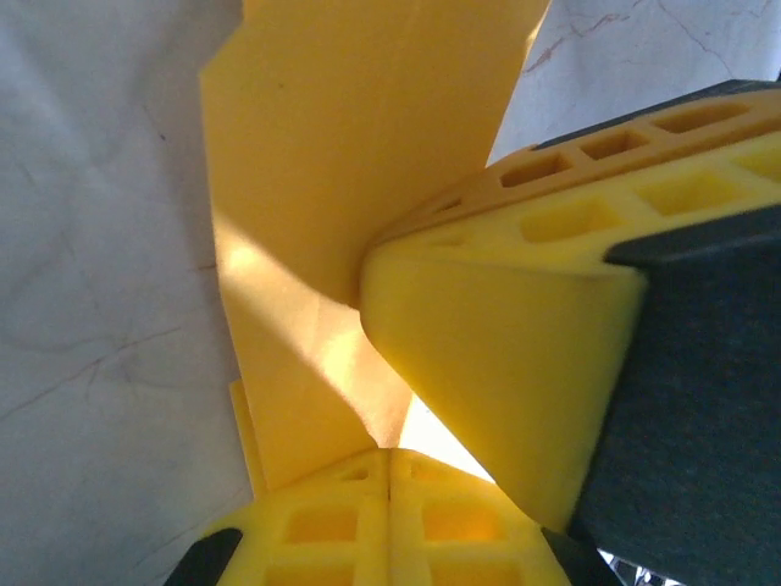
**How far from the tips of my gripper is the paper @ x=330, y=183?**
Approximately 2.3 inches.

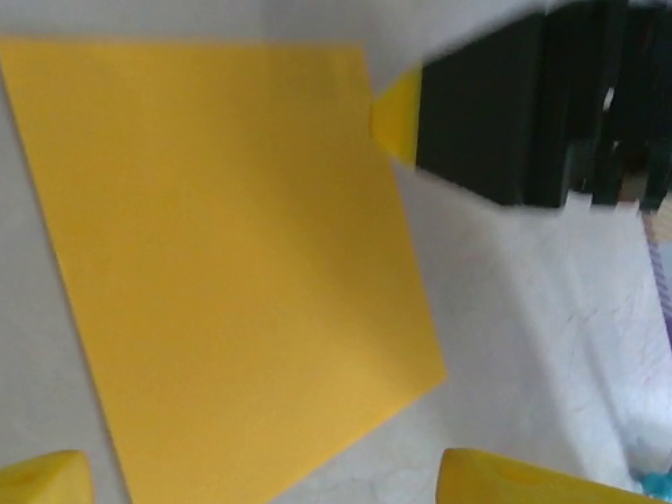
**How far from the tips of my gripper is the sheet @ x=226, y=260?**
Approximately 5.4 inches.

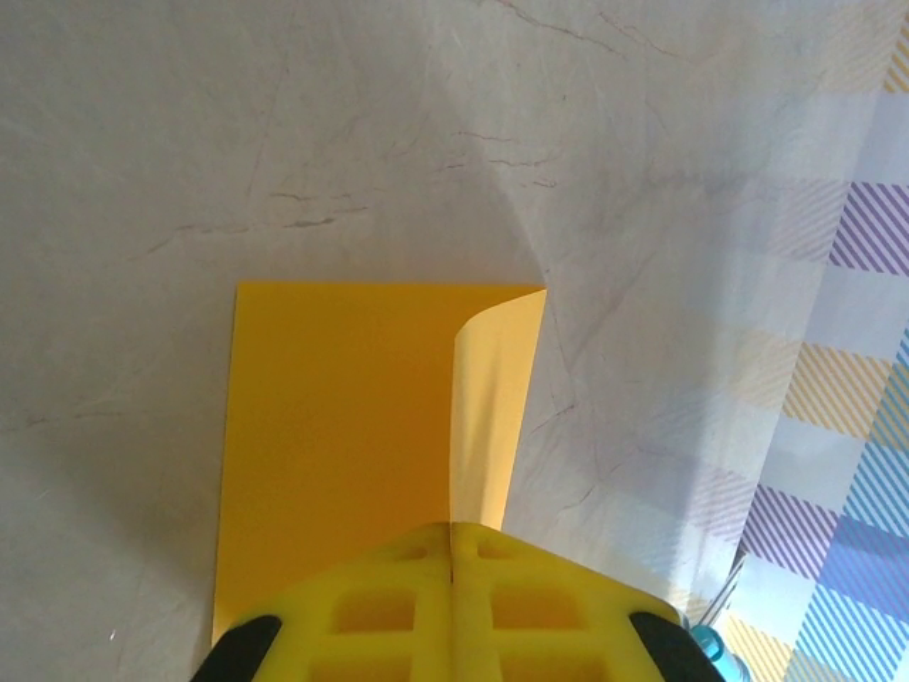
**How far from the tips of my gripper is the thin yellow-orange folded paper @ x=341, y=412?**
Approximately 1.3 inches.

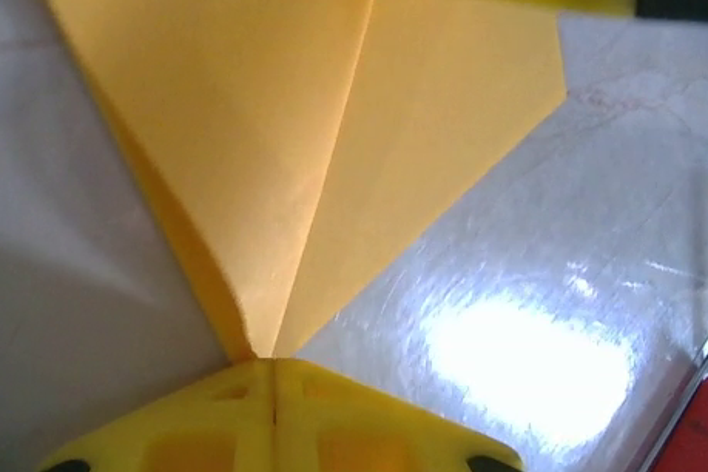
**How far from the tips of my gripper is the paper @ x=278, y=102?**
Approximately 1.8 inches.

